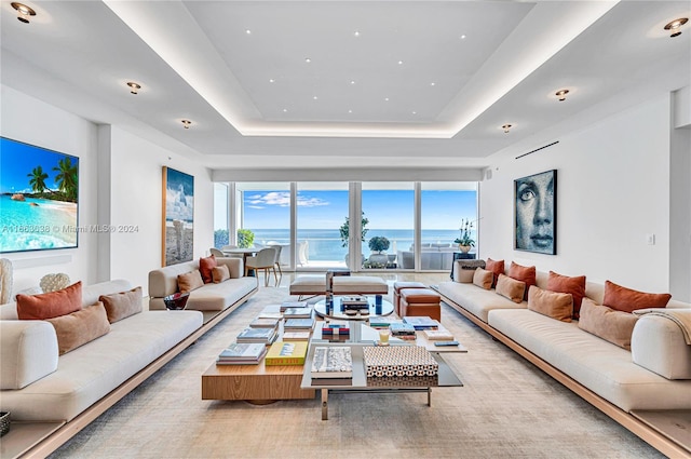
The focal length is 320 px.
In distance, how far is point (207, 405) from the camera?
2332mm

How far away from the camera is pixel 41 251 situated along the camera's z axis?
3979mm

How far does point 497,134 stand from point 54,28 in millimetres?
5314

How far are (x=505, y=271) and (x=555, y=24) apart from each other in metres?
3.12

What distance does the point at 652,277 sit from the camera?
3.85 meters

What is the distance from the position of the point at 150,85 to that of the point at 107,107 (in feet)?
4.30

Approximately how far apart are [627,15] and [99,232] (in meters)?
6.49

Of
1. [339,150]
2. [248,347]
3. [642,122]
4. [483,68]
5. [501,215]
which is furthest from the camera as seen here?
[501,215]

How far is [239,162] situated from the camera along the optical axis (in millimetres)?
7961

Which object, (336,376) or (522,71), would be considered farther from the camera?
(522,71)

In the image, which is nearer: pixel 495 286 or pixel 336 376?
pixel 336 376

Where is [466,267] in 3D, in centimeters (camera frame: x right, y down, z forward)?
(192, 60, 506)

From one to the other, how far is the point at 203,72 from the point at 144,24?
84cm

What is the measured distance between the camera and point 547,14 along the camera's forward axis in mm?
2449

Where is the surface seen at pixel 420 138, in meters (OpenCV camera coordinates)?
(1.30, -1.58, 5.57)

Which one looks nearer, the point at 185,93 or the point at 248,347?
the point at 248,347

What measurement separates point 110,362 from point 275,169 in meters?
7.01

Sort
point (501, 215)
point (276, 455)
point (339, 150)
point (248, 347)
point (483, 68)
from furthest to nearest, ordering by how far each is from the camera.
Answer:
point (501, 215), point (339, 150), point (483, 68), point (248, 347), point (276, 455)

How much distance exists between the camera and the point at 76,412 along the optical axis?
177cm

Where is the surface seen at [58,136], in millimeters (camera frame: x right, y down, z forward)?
(-3824, -1239, 4273)

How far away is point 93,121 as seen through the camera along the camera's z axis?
15.7ft

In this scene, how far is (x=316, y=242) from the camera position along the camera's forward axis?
9.61 m

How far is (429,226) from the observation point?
9.28 metres
